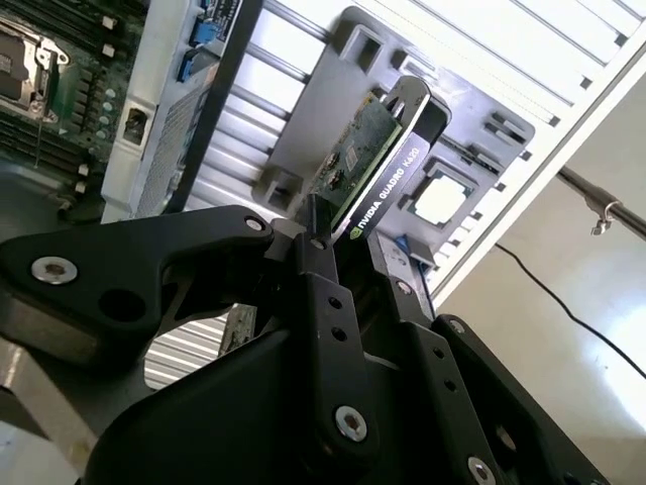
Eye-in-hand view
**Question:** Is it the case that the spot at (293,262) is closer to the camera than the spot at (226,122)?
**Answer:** Yep.

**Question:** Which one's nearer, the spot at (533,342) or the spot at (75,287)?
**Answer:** It looks like the spot at (75,287) is nearer.

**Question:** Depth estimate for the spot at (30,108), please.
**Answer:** It's roughly 0.353 m from the lens.

